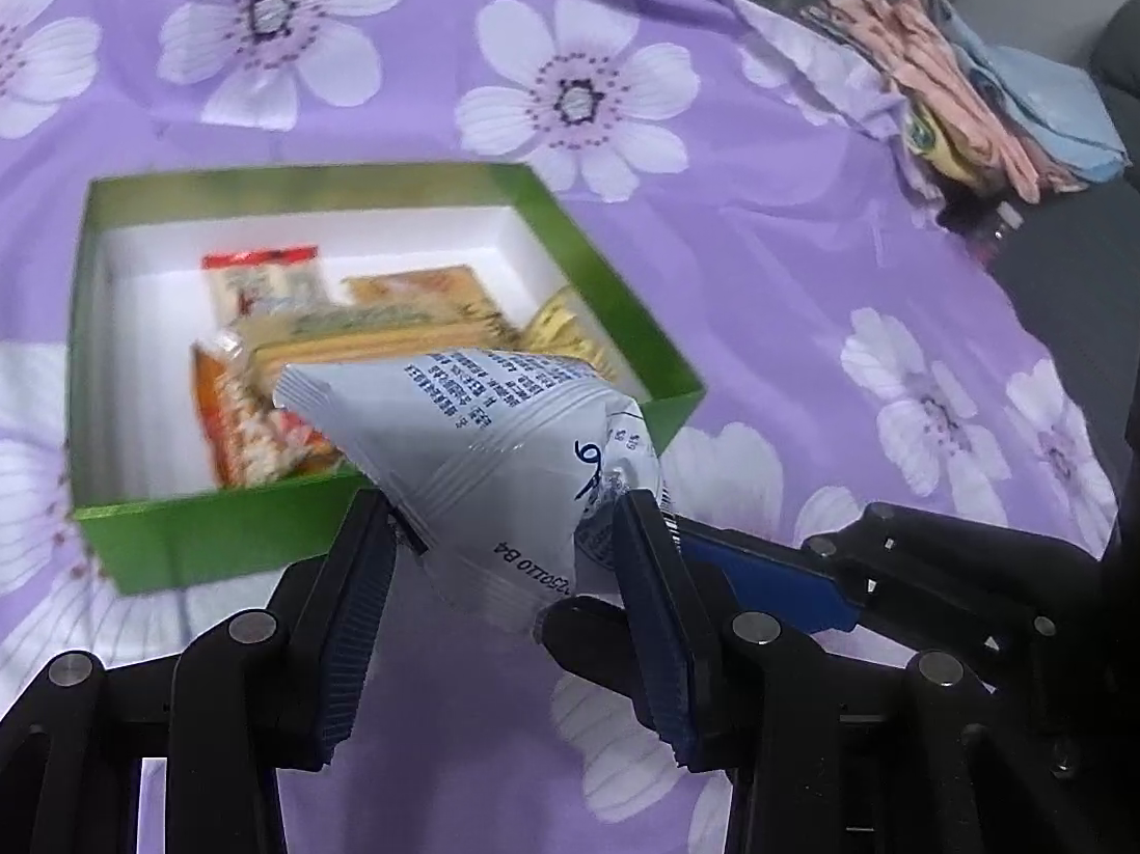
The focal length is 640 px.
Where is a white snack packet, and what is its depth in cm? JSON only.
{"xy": [492, 453], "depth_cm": 10.3}
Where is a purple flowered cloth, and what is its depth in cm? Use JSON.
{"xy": [826, 327], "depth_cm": 48.5}
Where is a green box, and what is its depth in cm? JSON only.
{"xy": [158, 532], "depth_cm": 18.6}
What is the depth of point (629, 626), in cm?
9.3
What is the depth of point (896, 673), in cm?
6.7
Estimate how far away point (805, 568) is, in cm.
11.9
